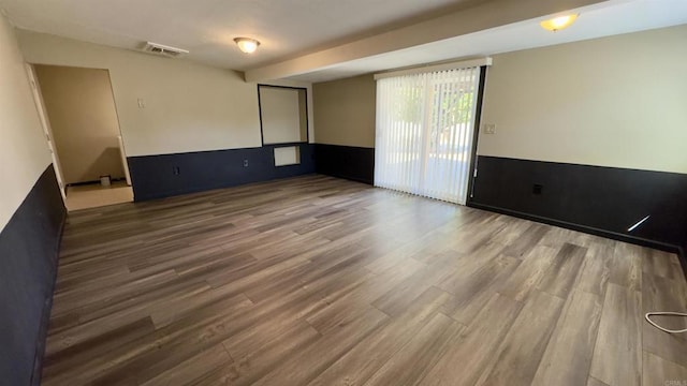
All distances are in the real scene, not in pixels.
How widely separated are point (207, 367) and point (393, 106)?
4.73m

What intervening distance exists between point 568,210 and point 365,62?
343 centimetres

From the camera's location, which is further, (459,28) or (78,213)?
(78,213)

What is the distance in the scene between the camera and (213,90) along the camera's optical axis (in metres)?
5.33

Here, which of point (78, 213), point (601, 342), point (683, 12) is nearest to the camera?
point (601, 342)

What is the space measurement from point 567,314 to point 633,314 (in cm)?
48

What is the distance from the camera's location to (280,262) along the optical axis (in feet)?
8.93

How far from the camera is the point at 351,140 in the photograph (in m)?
6.20

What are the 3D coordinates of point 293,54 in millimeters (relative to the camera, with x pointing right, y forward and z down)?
(-759, 4207, -2113)

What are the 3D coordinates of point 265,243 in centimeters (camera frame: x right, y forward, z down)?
(-88, 313, 58)

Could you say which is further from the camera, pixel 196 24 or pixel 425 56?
pixel 425 56

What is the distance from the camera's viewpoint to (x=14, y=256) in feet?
5.44

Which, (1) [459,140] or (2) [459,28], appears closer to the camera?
(2) [459,28]

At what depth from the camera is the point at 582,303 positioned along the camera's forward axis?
2098 mm

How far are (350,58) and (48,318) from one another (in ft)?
12.4

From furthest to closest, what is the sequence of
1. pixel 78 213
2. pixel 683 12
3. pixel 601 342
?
pixel 78 213
pixel 683 12
pixel 601 342

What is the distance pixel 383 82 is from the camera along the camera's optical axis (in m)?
5.19

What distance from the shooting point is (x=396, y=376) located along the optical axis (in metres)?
1.50

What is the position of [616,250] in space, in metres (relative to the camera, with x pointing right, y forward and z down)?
(2.93, 2.96, 0.62)

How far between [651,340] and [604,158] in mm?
2226

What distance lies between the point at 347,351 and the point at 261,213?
2.87 meters

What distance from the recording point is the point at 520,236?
3.30 metres

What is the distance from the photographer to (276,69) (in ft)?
15.9
